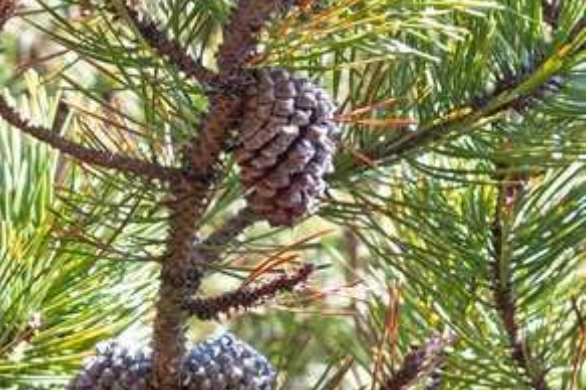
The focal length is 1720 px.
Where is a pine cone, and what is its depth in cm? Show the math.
Position in the image: (285, 145)
Edges: (281, 224), (285, 71)
Span in the image = √((285 - 281)² + (224 - 71)²) = 153 px
Real span ≈ 4.9 cm
Distance from the camera = focal length × real span / span in the image = 1720 × 4.9 / 153 = 55.1 cm
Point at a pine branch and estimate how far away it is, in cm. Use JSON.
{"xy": [193, 210], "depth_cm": 58.4}
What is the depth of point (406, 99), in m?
0.658
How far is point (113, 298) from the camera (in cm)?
70.7
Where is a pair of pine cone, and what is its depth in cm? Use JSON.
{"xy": [201, 388], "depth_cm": 61.5}
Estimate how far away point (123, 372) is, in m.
0.621
